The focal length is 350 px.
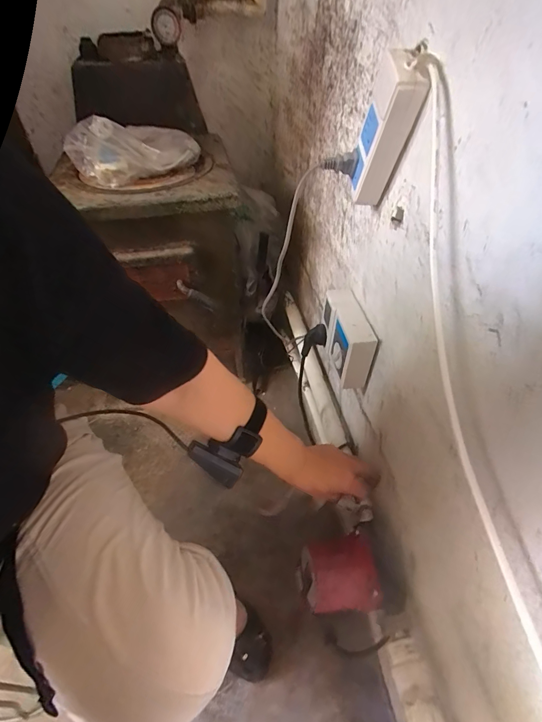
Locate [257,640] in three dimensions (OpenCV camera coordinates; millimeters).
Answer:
(-21, 445, 551)

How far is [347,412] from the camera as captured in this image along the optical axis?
61.2 cm

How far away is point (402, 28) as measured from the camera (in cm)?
34.1

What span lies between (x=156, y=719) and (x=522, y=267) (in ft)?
1.282

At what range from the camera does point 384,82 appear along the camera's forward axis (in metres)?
0.325

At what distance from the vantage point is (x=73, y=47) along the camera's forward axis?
786 millimetres

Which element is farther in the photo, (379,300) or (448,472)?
(379,300)

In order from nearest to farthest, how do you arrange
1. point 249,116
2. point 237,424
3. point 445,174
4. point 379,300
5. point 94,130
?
point 445,174
point 237,424
point 379,300
point 94,130
point 249,116

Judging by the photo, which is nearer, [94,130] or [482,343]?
[482,343]

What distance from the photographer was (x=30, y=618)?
0.279m

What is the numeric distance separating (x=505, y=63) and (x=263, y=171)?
34.57 inches

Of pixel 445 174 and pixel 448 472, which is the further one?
pixel 448 472

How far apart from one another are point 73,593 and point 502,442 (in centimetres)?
35.1

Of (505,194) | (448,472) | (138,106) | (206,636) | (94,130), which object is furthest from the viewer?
(138,106)

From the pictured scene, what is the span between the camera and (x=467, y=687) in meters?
0.336

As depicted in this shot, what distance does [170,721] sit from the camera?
235 mm

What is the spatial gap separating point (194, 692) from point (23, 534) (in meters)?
0.198

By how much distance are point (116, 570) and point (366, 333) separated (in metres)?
0.371

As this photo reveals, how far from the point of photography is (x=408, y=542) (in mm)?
420

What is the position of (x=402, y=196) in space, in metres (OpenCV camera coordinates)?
(0.137, -0.171, 0.370)

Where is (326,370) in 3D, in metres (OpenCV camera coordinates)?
(0.111, 0.019, 0.701)

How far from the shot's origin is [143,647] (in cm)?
24.7

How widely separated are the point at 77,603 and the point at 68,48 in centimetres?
106.3
